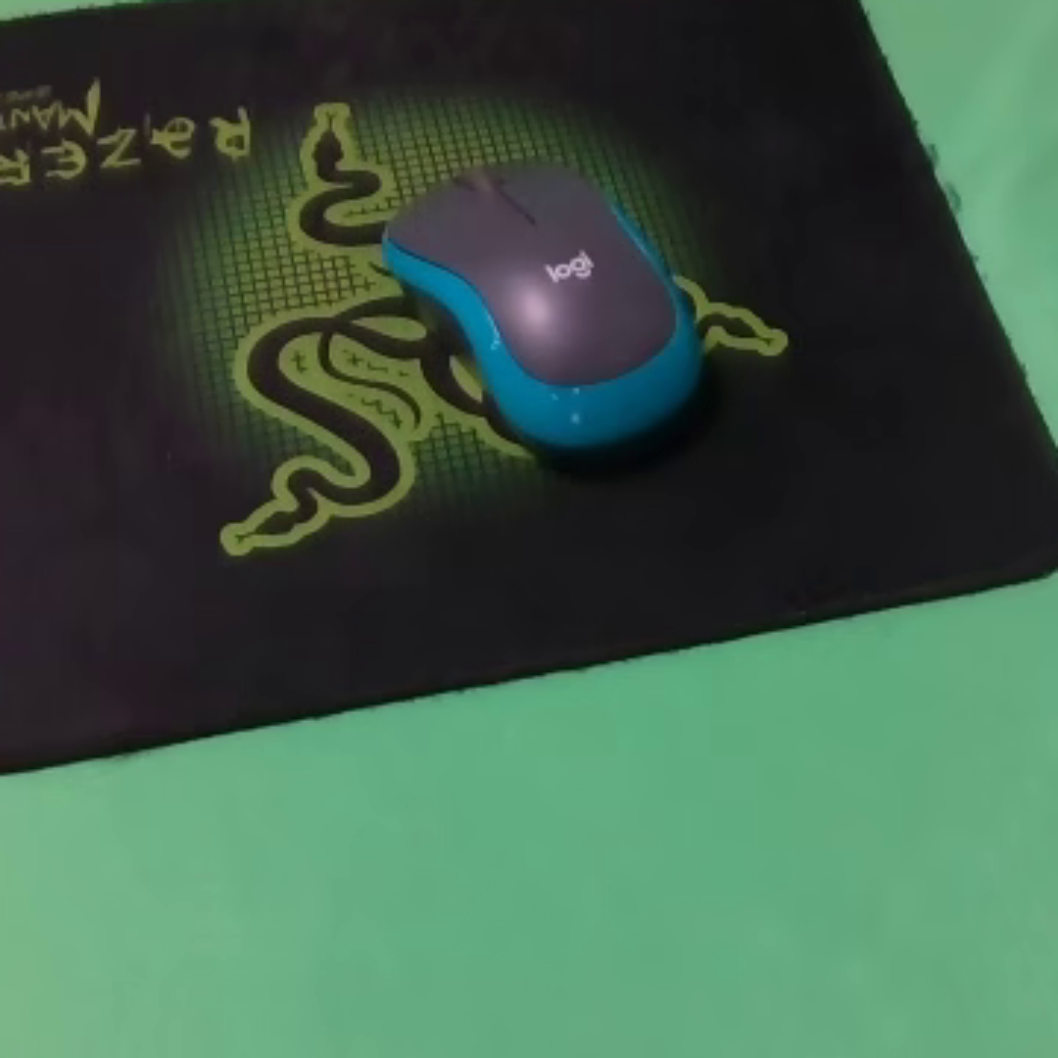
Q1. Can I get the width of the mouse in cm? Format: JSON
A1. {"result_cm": 5.1}

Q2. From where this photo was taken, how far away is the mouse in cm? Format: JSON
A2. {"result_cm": 41.6}

